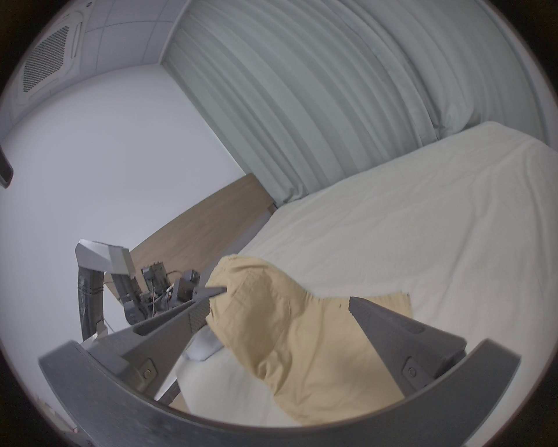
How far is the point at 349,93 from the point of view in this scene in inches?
28.64

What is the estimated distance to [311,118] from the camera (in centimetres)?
96.4

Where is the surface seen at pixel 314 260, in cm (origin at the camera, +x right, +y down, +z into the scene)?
(12.7, 12.6, 51.4)

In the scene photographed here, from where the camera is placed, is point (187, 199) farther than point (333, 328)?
Yes

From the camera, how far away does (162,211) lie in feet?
2.988

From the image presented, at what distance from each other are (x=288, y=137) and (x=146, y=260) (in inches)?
53.69

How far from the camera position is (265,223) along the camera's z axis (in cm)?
143.8

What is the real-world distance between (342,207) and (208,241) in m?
0.906

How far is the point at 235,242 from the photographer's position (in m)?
1.172

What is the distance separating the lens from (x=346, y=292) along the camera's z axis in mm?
323

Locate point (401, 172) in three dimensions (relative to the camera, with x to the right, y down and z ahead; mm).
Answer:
(631, -263, 612)

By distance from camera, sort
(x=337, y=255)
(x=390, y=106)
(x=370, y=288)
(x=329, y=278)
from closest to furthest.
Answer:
1. (x=370, y=288)
2. (x=329, y=278)
3. (x=337, y=255)
4. (x=390, y=106)

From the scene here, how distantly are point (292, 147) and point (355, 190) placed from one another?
0.680m

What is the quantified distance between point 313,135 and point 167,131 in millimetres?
1277

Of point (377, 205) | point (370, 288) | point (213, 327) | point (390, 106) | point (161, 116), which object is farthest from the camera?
point (161, 116)

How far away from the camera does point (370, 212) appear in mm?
530

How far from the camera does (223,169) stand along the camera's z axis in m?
1.358

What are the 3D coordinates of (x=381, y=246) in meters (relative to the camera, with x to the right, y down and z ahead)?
(0.285, 0.063, 0.363)

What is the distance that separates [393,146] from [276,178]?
1.006 m

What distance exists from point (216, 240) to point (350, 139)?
121.4cm

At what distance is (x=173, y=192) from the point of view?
99.6cm

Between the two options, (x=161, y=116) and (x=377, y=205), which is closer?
(x=377, y=205)

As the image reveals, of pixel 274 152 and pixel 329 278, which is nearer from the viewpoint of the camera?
pixel 329 278
